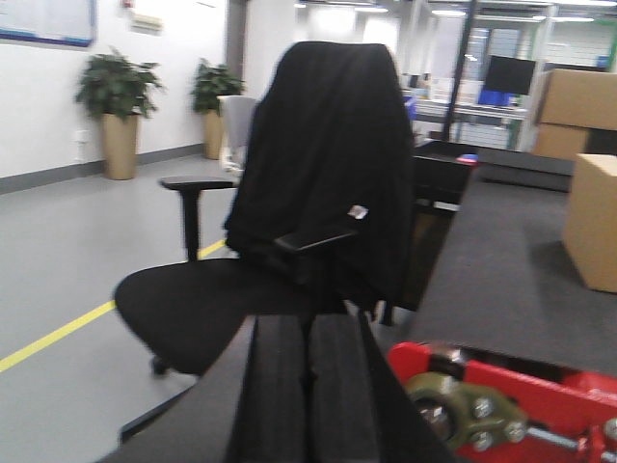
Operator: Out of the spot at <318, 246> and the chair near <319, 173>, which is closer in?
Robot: spot at <318, 246>
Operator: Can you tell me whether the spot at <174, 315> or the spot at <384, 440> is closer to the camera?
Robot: spot at <384, 440>
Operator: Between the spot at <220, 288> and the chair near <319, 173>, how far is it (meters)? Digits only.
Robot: 0.42
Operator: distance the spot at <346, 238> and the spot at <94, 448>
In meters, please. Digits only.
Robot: 0.89
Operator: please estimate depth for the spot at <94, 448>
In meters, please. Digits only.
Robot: 1.28
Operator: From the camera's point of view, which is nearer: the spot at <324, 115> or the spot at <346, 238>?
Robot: spot at <346, 238>
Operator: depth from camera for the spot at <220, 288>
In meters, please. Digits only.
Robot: 1.27
